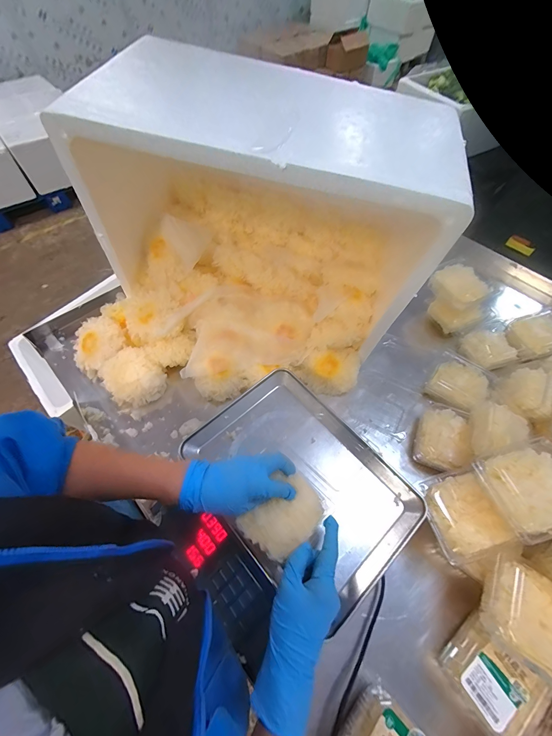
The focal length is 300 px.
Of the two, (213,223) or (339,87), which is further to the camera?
(213,223)

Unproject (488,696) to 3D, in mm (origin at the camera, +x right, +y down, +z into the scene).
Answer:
(267, 413, 377)

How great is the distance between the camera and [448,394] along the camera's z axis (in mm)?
624

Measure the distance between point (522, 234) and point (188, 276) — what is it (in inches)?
62.07

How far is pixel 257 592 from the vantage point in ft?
1.382

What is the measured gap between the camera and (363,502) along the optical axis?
457 mm

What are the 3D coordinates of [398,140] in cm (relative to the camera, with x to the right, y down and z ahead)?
(17.5, -32.5, 42.9)

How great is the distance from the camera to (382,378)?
2.258 feet

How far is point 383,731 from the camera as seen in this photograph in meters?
0.357

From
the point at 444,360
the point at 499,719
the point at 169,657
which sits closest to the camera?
the point at 169,657

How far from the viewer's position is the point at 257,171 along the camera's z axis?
15.12 inches

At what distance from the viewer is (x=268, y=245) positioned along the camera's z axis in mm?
718

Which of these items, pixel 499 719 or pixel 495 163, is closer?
pixel 499 719

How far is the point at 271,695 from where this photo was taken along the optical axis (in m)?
0.292

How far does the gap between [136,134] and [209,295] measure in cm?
30.5

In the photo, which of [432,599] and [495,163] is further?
[495,163]

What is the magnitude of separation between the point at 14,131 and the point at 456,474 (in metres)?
2.706

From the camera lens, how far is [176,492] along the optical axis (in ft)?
1.192

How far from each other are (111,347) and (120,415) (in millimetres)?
150

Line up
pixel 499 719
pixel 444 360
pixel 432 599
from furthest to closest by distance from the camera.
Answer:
pixel 444 360 → pixel 432 599 → pixel 499 719

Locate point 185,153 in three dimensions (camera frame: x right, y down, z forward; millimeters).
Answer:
(-116, -275, 386)

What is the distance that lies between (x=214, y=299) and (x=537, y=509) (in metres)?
0.639

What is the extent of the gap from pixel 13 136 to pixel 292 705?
2719mm
